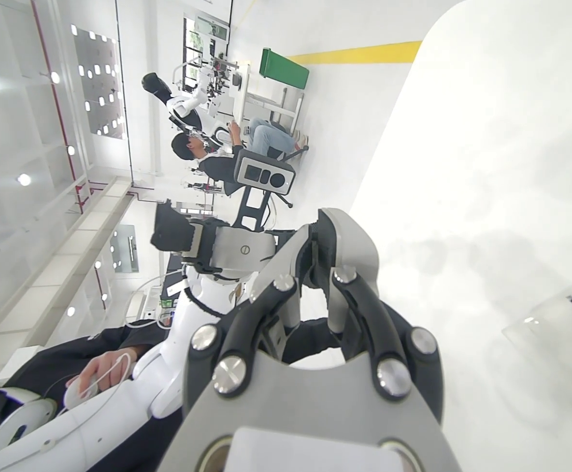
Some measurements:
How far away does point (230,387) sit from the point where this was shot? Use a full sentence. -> Looking through the camera, point (230,387) is about 60 mm away.
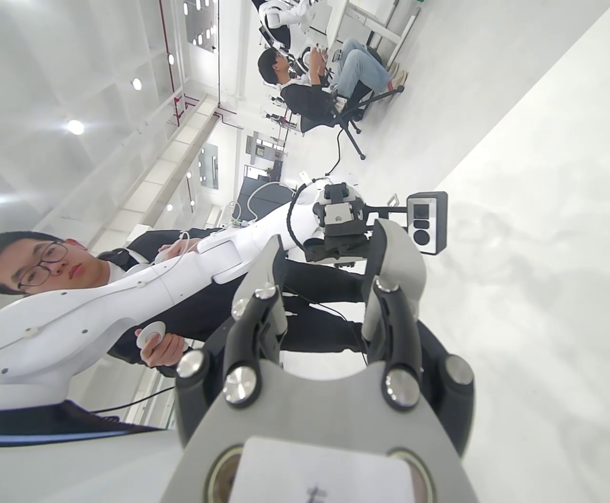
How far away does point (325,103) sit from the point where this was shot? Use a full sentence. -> Looking through the camera, point (325,103) is about 1801 mm away.
